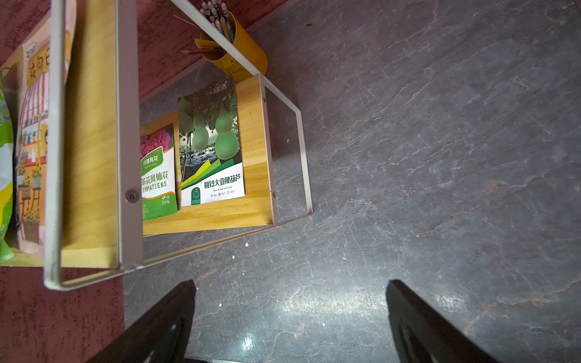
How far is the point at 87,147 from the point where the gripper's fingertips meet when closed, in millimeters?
150

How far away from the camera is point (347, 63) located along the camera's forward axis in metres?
0.400

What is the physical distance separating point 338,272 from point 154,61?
0.696 meters

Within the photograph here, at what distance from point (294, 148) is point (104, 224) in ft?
1.152

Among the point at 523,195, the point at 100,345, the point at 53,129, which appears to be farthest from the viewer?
the point at 100,345

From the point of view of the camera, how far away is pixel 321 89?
0.419 m

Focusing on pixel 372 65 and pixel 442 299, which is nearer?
pixel 442 299

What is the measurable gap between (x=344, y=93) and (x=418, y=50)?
13.4 cm

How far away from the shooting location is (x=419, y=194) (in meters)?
0.338

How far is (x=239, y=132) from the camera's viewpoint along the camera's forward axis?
11.71 inches

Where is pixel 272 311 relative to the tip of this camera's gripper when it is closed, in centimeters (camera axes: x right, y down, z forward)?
(-3.2, 21.6, 33.9)

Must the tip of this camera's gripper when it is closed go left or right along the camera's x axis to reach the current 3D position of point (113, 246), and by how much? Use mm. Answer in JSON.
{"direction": "left", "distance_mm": 97}

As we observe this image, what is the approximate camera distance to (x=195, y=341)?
20.34 inches

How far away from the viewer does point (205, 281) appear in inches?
20.32

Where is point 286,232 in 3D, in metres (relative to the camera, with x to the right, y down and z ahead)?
(0.000, 0.109, 0.433)

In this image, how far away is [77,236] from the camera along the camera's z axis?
0.130m

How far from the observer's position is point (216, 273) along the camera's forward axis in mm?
503

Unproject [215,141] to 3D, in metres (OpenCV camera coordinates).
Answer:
(-0.108, -0.051, 0.309)

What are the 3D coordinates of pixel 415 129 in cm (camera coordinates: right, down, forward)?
(21.8, -7.7, 34.6)

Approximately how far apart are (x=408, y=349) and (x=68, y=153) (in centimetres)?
22.2

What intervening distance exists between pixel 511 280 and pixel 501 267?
1.8 centimetres

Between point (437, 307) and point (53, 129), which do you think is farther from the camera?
point (437, 307)

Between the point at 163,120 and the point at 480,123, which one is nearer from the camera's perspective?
the point at 480,123

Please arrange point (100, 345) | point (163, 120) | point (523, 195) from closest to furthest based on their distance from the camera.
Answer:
point (523, 195), point (163, 120), point (100, 345)

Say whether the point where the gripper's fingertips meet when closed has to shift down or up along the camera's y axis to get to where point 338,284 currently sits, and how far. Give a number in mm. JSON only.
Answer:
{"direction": "down", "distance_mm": 137}

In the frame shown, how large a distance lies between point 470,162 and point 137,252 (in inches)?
16.59

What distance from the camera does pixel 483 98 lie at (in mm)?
311
